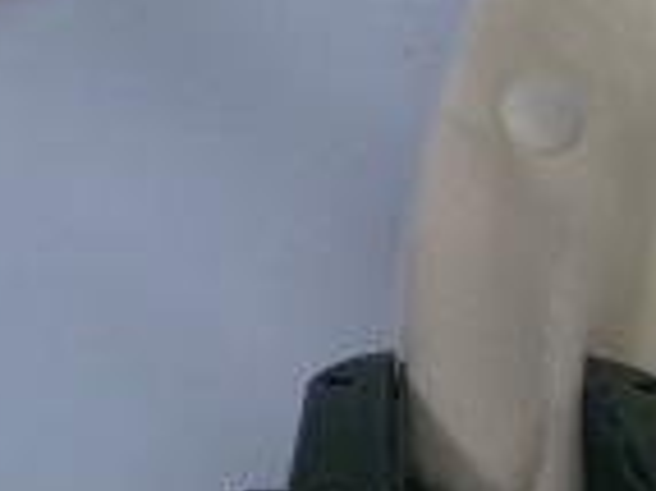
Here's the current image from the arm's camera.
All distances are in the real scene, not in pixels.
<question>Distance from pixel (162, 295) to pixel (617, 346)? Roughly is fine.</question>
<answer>around 6 centimeters</answer>
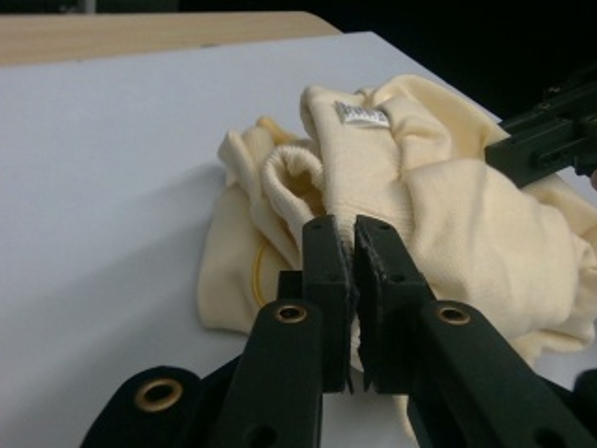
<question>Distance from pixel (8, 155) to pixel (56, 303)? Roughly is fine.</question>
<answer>around 9 centimeters</answer>
